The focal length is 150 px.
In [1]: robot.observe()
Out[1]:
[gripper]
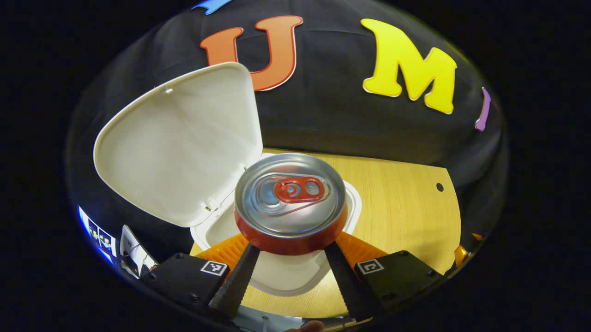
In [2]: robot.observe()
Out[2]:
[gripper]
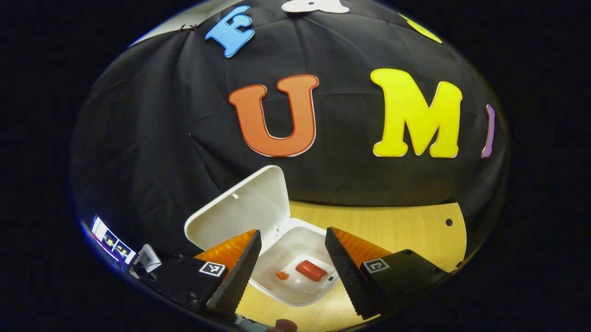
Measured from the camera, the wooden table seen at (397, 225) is 49.8 cm away.
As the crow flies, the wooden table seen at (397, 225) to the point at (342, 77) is 68.2 cm.
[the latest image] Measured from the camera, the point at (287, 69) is 33.1 cm away.
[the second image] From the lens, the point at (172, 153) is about 59.9 cm away.
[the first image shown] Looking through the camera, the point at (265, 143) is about 44.4 cm away.
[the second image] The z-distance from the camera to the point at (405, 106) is 27.3 cm.
